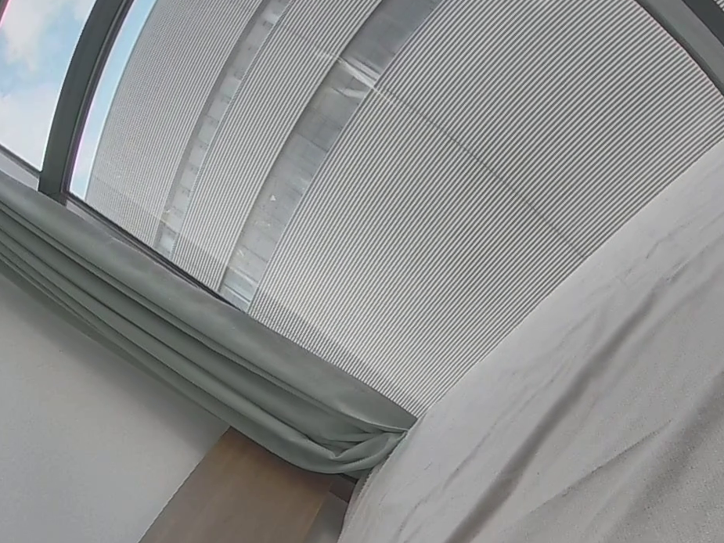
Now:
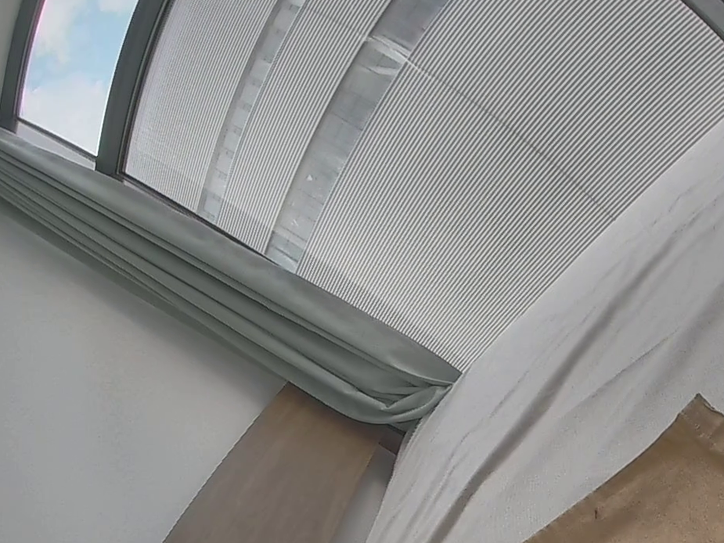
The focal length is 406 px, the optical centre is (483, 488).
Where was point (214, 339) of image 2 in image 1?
[154, 378]
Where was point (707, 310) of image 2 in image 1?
[707, 402]
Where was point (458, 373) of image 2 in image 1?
[412, 420]
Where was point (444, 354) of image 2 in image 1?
[398, 399]
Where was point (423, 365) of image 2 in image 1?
[374, 411]
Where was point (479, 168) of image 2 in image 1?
[439, 202]
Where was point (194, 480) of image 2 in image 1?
[128, 538]
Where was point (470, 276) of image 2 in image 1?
[427, 317]
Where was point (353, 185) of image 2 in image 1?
[304, 216]
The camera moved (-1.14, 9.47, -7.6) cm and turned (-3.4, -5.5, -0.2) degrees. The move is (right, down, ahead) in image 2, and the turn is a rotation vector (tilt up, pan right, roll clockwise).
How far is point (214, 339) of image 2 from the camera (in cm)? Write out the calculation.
Same point in image 1: (154, 378)
Lens distortion: too large to triangulate
Depth by eye ~ 124.3 cm
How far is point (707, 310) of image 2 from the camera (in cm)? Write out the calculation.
Same point in image 1: (707, 402)
Lens distortion: too large to triangulate
Depth by eye ~ 37.2 cm
